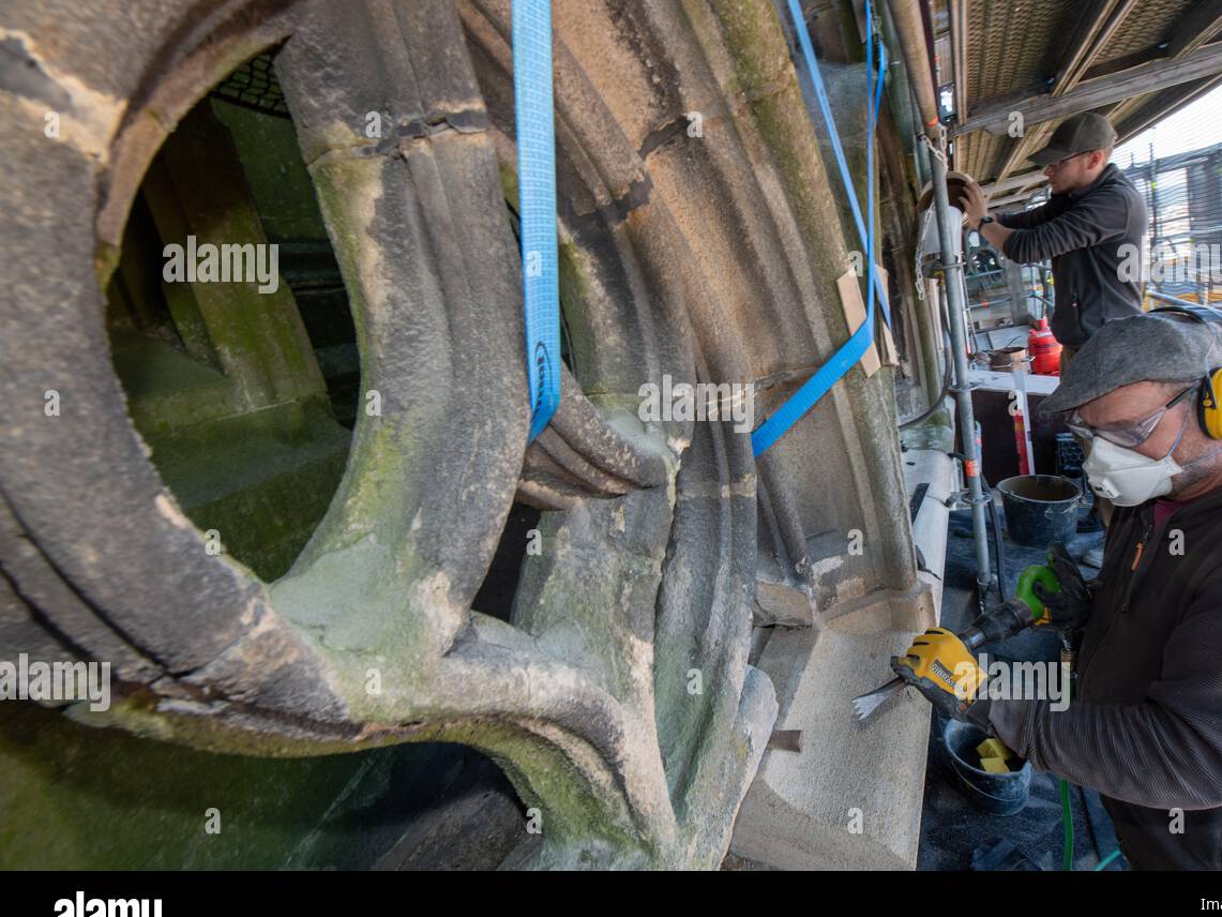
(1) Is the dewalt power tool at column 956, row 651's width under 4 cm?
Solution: no
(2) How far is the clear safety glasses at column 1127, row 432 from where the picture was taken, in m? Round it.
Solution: 1.03
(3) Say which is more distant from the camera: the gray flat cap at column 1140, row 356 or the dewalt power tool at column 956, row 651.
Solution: dewalt power tool
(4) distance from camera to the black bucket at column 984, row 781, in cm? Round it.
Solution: 149
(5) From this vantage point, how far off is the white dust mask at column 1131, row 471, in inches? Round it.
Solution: 41
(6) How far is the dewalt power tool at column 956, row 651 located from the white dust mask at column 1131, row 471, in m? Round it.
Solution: 0.35
